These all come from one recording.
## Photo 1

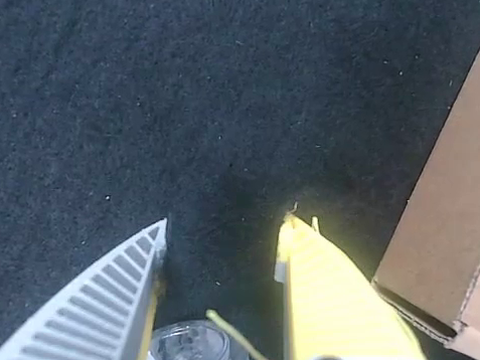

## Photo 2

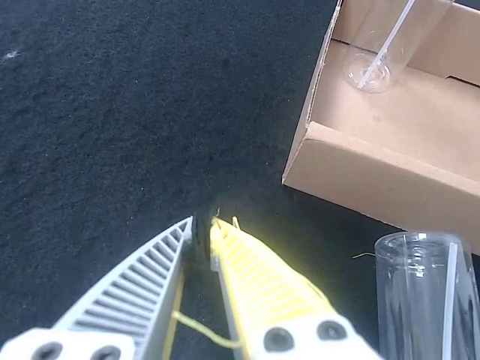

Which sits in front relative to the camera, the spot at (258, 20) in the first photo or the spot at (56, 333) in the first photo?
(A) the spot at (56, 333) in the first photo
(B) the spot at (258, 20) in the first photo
A
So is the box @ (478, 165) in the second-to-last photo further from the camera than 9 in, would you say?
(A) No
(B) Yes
A
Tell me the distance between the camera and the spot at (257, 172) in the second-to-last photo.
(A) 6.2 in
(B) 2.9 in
A
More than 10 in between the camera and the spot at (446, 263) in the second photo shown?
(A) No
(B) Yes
A
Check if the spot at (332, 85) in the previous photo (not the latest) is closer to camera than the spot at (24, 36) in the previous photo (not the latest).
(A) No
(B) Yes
A
